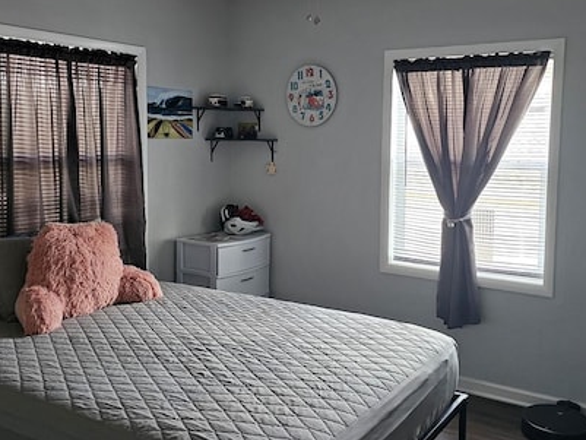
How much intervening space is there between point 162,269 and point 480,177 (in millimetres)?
2189

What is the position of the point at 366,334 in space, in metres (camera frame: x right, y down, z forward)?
(0.34, 0.53, 2.89)

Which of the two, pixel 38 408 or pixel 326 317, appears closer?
pixel 38 408

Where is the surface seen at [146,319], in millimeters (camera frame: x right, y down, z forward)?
(-707, 478, 3071)

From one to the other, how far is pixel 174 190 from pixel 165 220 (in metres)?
0.21

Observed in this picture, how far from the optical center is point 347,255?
4.24m

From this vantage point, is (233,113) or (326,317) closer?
(326,317)

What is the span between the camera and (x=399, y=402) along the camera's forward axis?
230 cm

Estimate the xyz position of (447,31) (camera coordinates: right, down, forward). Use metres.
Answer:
(0.95, -1.15, 3.64)

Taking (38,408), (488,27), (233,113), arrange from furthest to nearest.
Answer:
(233,113)
(488,27)
(38,408)

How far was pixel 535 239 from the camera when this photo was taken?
3.58m

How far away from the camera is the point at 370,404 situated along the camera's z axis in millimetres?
2218

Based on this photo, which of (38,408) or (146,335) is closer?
(38,408)

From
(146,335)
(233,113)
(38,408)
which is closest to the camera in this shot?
(38,408)

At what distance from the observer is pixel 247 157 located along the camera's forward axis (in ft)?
15.2

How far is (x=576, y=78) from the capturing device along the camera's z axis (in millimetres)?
3265

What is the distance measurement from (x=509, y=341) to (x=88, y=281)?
241 centimetres

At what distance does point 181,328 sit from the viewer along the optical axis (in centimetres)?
294

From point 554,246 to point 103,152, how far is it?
271 centimetres

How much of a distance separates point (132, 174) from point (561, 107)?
261cm

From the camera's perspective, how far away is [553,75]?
334 cm

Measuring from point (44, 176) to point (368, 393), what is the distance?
7.33 ft

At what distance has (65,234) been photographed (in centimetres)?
322
